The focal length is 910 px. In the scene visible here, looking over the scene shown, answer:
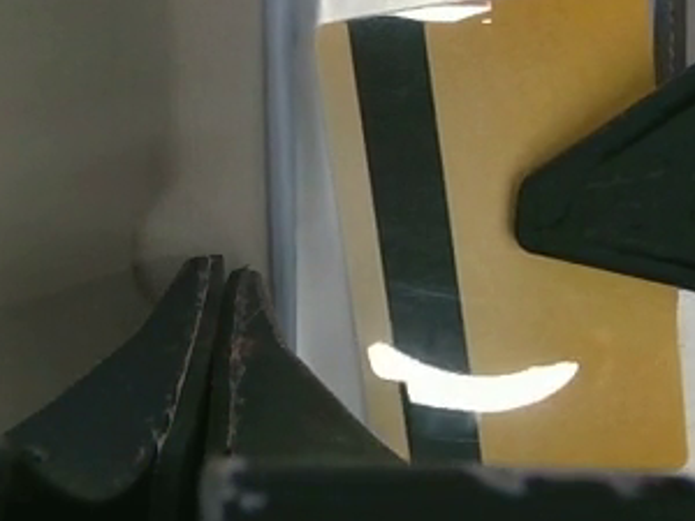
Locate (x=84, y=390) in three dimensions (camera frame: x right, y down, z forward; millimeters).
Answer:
(-27, 13, 91)

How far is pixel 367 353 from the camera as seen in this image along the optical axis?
0.17m

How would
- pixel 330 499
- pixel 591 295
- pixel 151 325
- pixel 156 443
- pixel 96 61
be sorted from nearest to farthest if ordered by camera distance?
1. pixel 330 499
2. pixel 156 443
3. pixel 151 325
4. pixel 96 61
5. pixel 591 295

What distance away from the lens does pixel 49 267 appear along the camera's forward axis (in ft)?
0.47

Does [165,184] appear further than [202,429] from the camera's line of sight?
Yes

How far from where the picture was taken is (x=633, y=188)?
0.472 feet

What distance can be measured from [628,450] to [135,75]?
0.10 meters

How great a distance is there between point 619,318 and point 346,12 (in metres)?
0.07

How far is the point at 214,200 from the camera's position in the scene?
0.500 ft

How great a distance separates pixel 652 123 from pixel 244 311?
6.8 cm

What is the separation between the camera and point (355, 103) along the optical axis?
0.505ft

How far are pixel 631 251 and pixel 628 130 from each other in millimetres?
19

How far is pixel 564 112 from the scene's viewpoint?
15.4 centimetres

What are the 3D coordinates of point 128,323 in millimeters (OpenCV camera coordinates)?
(-37, 10, 152)

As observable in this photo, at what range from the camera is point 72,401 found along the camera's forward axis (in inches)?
3.47

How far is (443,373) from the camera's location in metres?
0.17

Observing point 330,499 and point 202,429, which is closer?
point 330,499

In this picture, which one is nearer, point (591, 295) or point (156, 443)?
point (156, 443)

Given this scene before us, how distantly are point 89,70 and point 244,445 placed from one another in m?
0.08

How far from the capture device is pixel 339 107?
15.4cm

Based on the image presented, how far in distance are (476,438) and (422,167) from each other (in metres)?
0.05

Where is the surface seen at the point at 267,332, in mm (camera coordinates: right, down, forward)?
(-10, 9, 111)

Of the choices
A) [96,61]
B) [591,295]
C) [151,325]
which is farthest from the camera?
[591,295]
